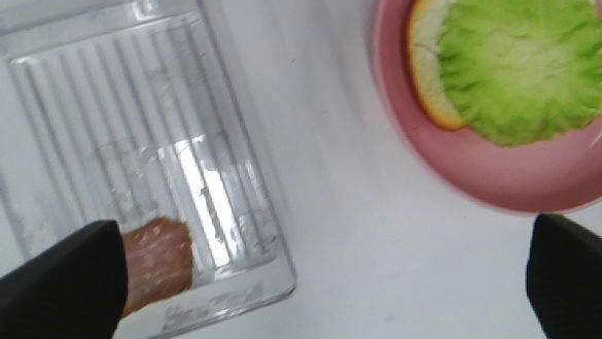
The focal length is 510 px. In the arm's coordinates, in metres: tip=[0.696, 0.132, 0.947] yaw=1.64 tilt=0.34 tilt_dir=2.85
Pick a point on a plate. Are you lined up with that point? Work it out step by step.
Plate: pixel (561, 173)
Where the gripper would land: (280, 152)
Error right in the image ~ 0.191 m
Error up in the image ~ -0.012 m
Image right, in the arm's axes = (cos(yaw), sin(yaw)) = (cos(1.64), sin(1.64)) = (-0.069, 0.998)
Image up, in the arm's axes = (-sin(yaw), cos(yaw)) = (-0.998, -0.069)
Move = error right * image right + error up * image up = 0.191 * (-0.069, 0.998) + (-0.012) * (-0.998, -0.069) = (-0.001, 0.191) m
Goal = tip + move = (0.696, 0.132) + (-0.001, 0.191) = (0.695, 0.323) m
Distance to move = sqrt((-0.001)**2 + 0.191**2) = 0.191 m
Lined up (within 0.02 m)? 0.191 >= 0.02, so no
